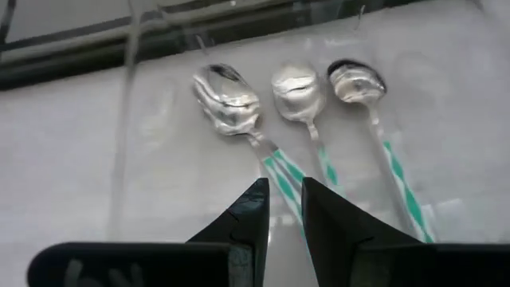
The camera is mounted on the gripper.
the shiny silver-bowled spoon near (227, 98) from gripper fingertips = 10.1cm.
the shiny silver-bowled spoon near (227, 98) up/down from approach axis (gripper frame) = 2.3cm up.
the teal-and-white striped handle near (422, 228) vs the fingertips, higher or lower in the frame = Lower.
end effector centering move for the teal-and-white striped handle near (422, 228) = 9.0cm to the right and 4.5cm down.
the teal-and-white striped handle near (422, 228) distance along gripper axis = 3.3cm.
